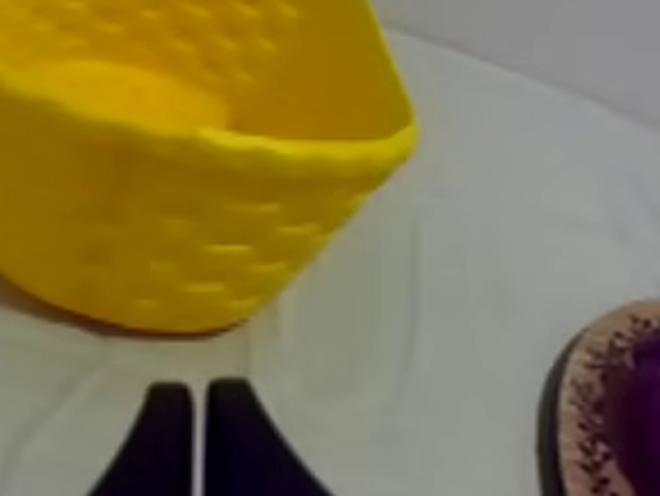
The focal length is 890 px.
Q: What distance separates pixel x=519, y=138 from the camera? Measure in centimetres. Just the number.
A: 68.1
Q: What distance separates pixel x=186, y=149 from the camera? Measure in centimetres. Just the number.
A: 30.3
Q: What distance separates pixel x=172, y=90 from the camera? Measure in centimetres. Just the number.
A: 53.1
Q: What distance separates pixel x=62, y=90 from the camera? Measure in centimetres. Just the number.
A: 48.9
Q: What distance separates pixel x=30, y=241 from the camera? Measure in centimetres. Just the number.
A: 34.2
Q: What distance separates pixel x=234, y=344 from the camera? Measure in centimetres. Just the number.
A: 40.3
